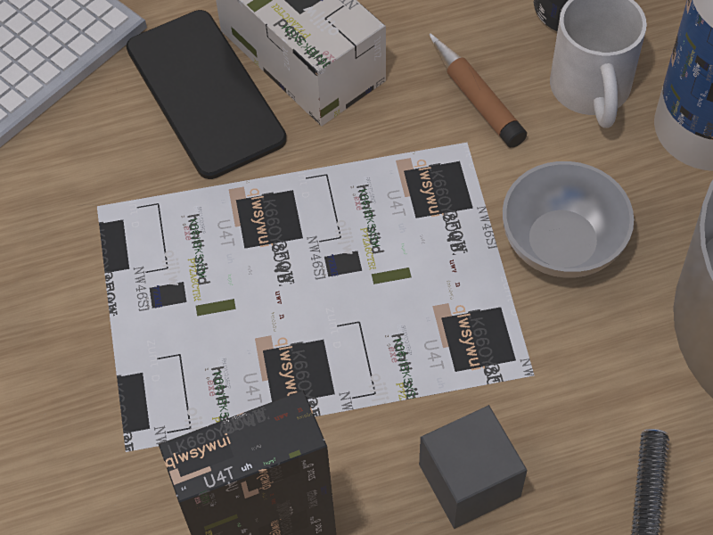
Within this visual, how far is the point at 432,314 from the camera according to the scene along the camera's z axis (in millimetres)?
1009

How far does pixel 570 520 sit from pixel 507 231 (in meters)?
0.215

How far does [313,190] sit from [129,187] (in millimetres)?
145

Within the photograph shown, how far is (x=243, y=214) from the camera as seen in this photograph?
41.60 inches

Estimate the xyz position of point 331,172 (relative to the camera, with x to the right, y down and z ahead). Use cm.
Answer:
(-1.9, -7.5, 107.5)

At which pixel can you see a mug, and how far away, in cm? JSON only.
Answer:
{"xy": [593, 71], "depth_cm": 105.0}

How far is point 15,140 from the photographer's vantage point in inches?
43.19

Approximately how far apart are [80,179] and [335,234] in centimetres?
20.9

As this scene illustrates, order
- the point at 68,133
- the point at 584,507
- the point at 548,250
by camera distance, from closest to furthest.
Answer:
the point at 584,507 < the point at 548,250 < the point at 68,133

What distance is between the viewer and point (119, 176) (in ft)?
3.535

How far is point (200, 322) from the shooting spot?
39.76 inches

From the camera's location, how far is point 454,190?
41.88 inches

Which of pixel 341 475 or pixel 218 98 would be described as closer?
pixel 341 475

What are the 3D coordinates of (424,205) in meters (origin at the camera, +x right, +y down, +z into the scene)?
(0.053, -0.048, 1.057)

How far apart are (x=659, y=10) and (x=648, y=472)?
430mm

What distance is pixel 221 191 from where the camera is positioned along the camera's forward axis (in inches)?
42.04

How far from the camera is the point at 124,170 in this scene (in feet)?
3.543

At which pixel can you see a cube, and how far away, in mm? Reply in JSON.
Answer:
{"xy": [471, 466], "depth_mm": 893}

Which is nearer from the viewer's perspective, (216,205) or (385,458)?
(385,458)
